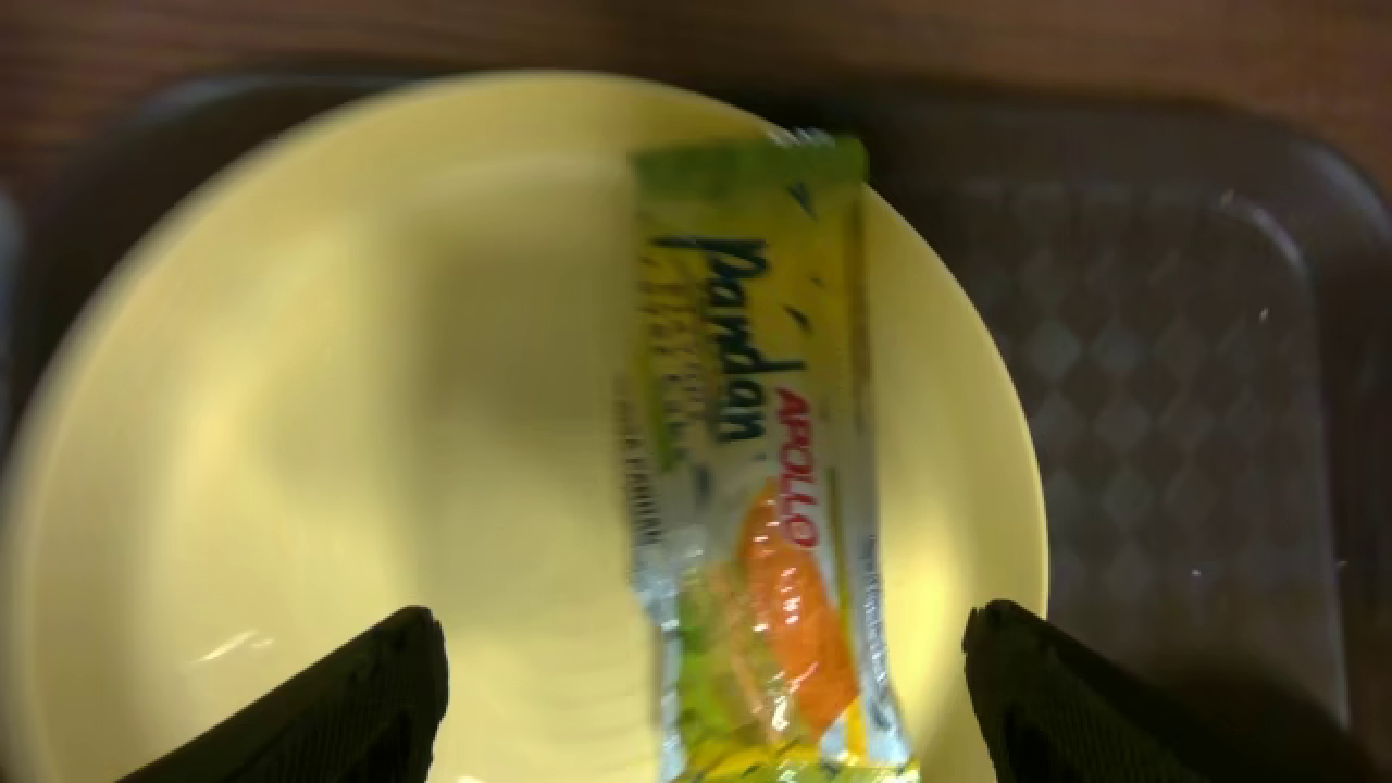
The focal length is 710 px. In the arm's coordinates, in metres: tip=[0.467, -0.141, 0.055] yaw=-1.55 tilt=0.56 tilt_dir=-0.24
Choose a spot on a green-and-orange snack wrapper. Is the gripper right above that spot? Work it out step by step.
Green-and-orange snack wrapper: at (749, 436)
Where the gripper would land: (657, 580)
Gap right in the image ≈ 0.015 m
Gap up in the image ≈ 0.029 m
Image right, in the arm's axes = (cos(yaw), sin(yaw)) = (cos(-1.55), sin(-1.55)) = (0.021, -1.000)
Image up, in the arm's axes = (-sin(yaw), cos(yaw)) = (1.000, 0.021)
Move = gap right * image right + gap up * image up = 0.015 * (0.021, -1.000) + 0.029 * (1.000, 0.021) = (0.029, -0.014) m
Target = tip + move = (0.467, -0.141) + (0.029, -0.014) = (0.496, -0.155) m
Distance to move = sqrt(0.029^2 + (-0.014)^2) = 0.032 m
Lined up (within 0.02 m)? 0.032 >= 0.02, so no
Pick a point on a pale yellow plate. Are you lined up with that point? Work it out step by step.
Pale yellow plate: at (327, 414)
Where the gripper would land: (657, 580)
Gap right in the image ≈ -0.065 m
Gap up in the image ≈ 0.032 m
Image right, in the arm's axes = (cos(yaw), sin(yaw)) = (cos(-1.55), sin(-1.55)) = (0.021, -1.000)
Image up, in the arm's axes = (-sin(yaw), cos(yaw)) = (1.000, 0.021)
Move = gap right * image right + gap up * image up = -0.065 * (0.021, -1.000) + 0.032 * (1.000, 0.021) = (0.031, 0.066) m
Target = tip + move = (0.467, -0.141) + (0.031, 0.066) = (0.498, -0.075) m
Distance to move = sqrt(0.031^2 + 0.066^2) = 0.073 m
Lined up (within 0.02 m)? 0.073 >= 0.02, so no
